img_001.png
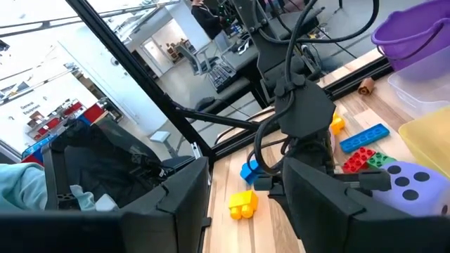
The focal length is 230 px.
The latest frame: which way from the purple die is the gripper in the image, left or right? left
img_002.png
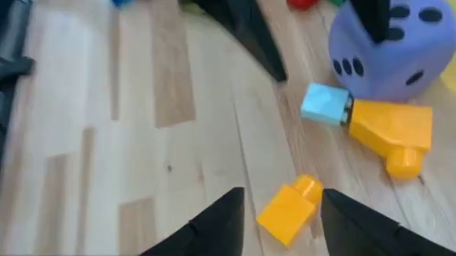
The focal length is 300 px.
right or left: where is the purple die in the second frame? right
